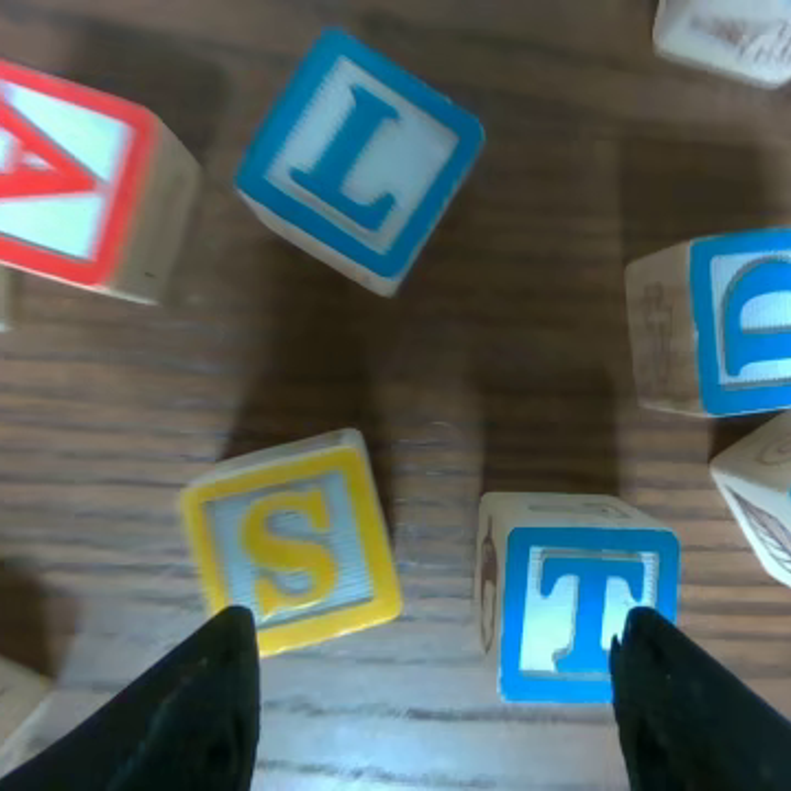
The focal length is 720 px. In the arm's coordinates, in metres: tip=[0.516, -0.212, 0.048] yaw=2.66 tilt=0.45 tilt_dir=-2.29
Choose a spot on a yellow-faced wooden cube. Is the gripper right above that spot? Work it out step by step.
Yellow-faced wooden cube: at (282, 508)
Spot straight below the gripper: (408, 598)
Error right in the image ≈ -0.020 m
Error up in the image ≈ 0.014 m
Image right, in the arm's axes = (cos(yaw), sin(yaw)) = (cos(2.66), sin(2.66)) = (-0.886, 0.463)
Image up, in the arm's axes = (-sin(yaw), cos(yaw)) = (-0.463, -0.886)
Move = error right × image right + error up × image up = -0.020 × (-0.886, 0.463) + 0.014 × (-0.463, -0.886) = (0.011, -0.022) m
Target = tip + move = (0.516, -0.212) + (0.011, -0.022) = (0.527, -0.234) m
Distance to move = √(0.011² + (-0.022)²) = 0.025 m
Lined up (within 0.02 m)? 0.025 ≥ 0.02, so no
